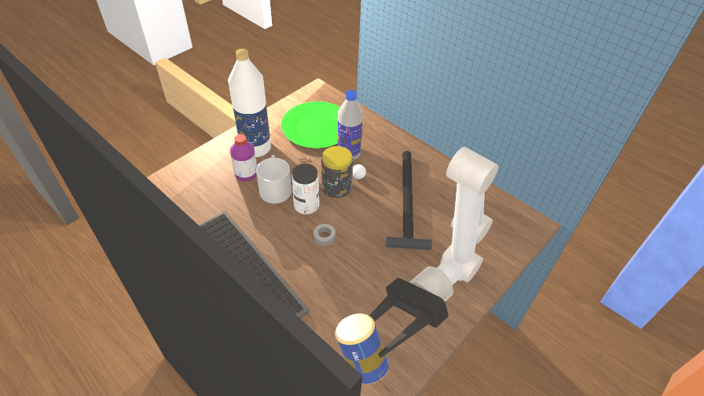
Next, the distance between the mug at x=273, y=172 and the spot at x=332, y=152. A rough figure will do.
Around 0.2 m, point to point.
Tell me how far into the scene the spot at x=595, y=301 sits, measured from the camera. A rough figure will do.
2.2 m, roughly.
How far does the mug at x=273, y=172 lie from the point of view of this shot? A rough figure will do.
Its depth is about 1.4 m.
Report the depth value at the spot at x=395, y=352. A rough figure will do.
I'd estimate 1.1 m.
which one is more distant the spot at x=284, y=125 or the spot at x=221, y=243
I think the spot at x=284, y=125.
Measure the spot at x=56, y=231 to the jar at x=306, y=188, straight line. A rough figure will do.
The distance is about 1.7 m.
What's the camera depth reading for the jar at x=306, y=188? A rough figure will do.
It's roughly 1.2 m from the lens.
